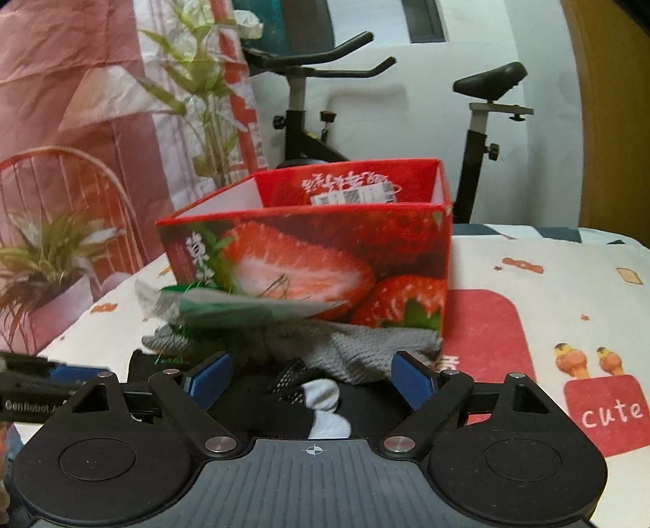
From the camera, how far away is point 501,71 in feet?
1.692

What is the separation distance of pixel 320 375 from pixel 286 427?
0.063 meters

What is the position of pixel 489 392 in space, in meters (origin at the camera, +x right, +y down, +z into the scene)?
(0.060, 0.037, 0.085)

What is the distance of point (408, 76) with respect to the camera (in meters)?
0.892

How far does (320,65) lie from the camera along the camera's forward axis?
3.330 feet

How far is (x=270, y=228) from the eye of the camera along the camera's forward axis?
9.90 inches

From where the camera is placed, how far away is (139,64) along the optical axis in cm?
43.3

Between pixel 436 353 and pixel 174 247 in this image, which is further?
pixel 174 247

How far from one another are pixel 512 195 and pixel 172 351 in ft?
3.993

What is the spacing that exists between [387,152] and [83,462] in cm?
121.5

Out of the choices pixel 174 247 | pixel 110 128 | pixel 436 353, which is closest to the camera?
pixel 436 353

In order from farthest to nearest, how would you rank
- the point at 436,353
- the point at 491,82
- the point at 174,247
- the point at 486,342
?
the point at 491,82 → the point at 174,247 → the point at 486,342 → the point at 436,353

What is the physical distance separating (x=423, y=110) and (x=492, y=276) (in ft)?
2.967

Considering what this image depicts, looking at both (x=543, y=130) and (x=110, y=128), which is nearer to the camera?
(x=110, y=128)

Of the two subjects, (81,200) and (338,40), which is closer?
(81,200)

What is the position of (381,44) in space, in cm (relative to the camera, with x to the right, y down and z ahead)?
(28.9, -99.1, 94.6)

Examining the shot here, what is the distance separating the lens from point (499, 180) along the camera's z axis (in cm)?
95.8

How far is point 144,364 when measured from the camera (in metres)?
0.232

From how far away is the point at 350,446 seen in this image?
0.199 ft

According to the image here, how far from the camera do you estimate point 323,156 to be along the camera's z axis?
92.3 centimetres

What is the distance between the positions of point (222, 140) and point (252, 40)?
32.98 inches

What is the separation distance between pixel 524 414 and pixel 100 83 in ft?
2.248

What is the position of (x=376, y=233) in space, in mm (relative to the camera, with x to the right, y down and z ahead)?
(47, -37, 218)
